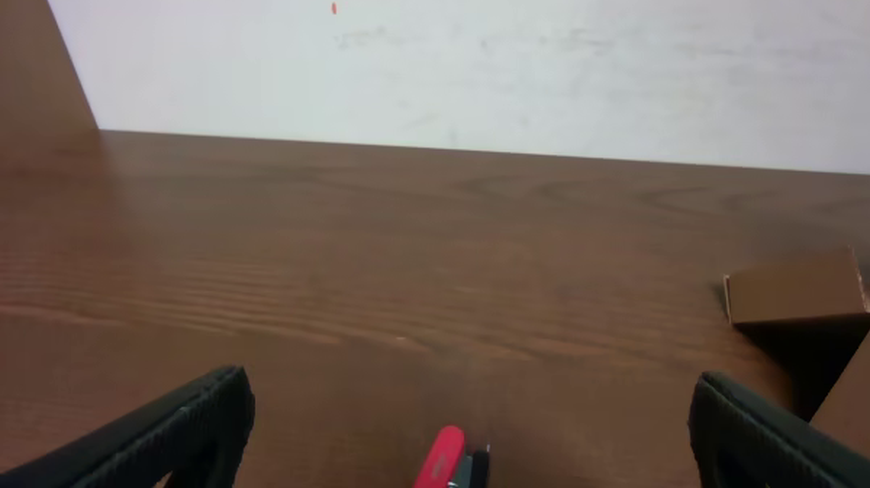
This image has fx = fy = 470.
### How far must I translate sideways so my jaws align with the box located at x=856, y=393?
right by 7.3 in

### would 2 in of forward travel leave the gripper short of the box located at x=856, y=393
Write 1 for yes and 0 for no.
1

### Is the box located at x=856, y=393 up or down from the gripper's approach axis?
down

